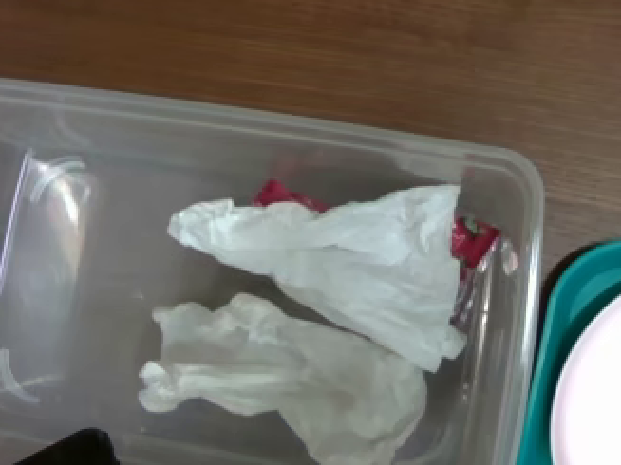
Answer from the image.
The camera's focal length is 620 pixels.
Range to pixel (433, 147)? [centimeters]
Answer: 27 centimeters
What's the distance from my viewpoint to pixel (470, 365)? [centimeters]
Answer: 35 centimeters
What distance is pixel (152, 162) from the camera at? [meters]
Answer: 0.39 meters
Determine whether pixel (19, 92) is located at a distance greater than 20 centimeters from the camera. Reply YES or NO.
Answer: YES
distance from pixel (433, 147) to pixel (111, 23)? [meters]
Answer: 0.25 meters
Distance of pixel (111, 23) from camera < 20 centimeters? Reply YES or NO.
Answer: NO
